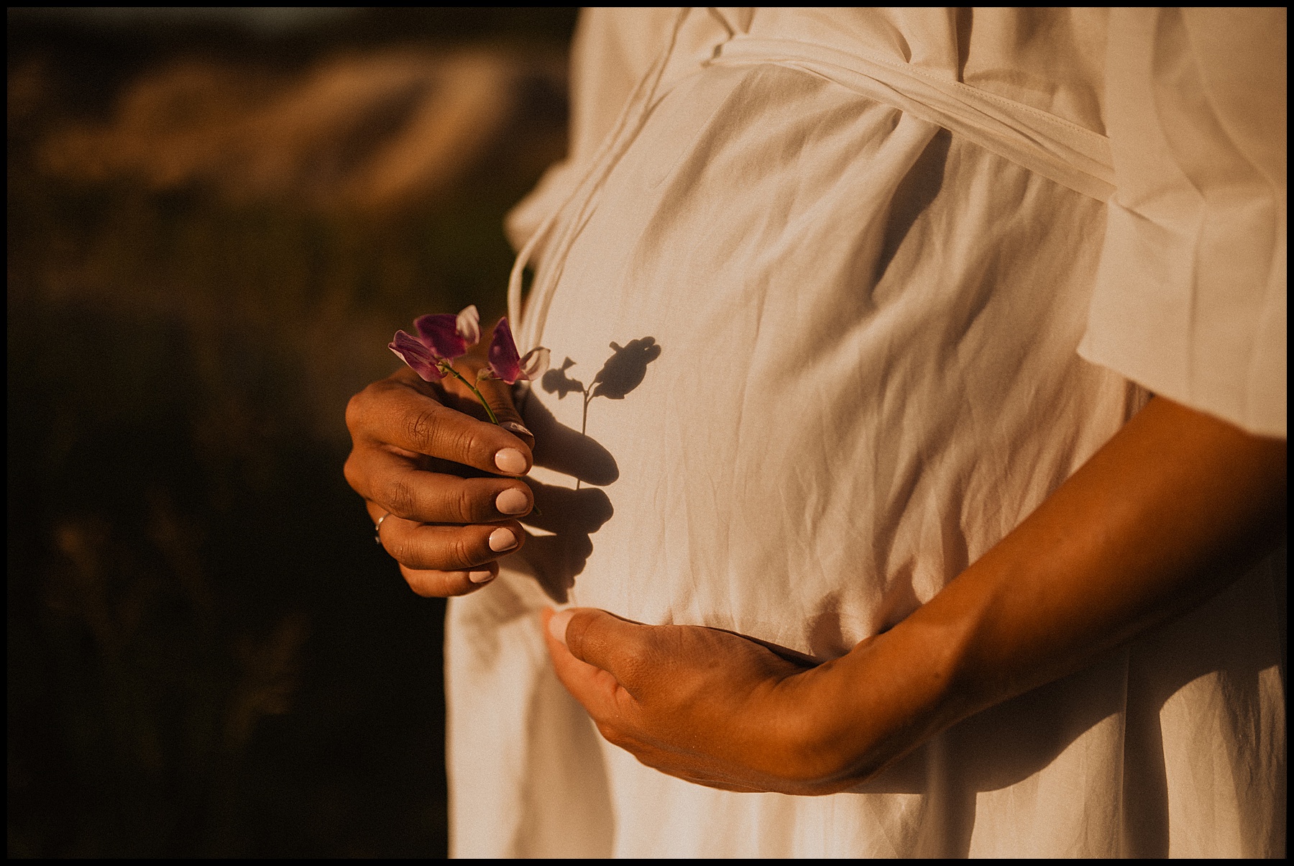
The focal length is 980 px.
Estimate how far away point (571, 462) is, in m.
0.44
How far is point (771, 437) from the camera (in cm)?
39.4
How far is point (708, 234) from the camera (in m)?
0.42
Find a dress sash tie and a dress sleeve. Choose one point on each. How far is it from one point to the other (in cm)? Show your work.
Dress sash tie: at (950, 109), depth ≈ 39.9 cm
Dress sleeve: at (1196, 211), depth ≈ 34.6 cm
Difference in the image plane ≈ 8.9 cm
Depth difference = 39.9 - 34.6 = 5.3 cm
Distance = sqrt(difference in the image plane^2 + depth difference^2) = sqrt(8.9^2 + 5.3^2) = 10.4 cm
